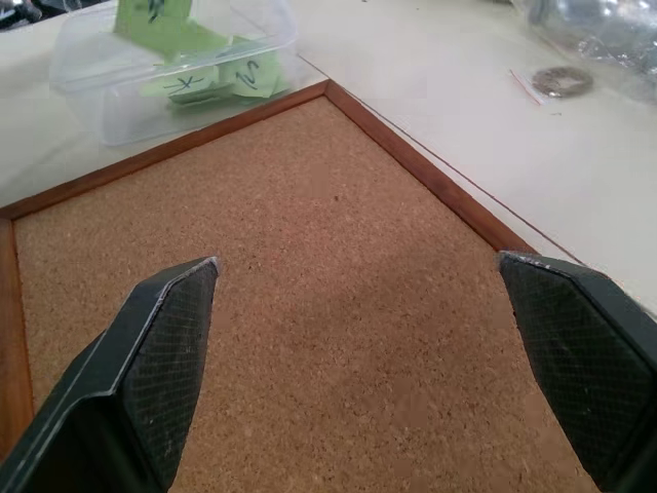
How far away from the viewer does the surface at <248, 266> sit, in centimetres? around 25.3 cm
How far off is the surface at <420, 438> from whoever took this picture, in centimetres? around 18.3 cm
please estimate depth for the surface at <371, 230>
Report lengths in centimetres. around 26.3 cm
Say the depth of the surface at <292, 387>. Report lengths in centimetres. around 20.3 cm
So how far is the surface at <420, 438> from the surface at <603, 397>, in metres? around 0.134 m
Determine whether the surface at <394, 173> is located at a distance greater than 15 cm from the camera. yep
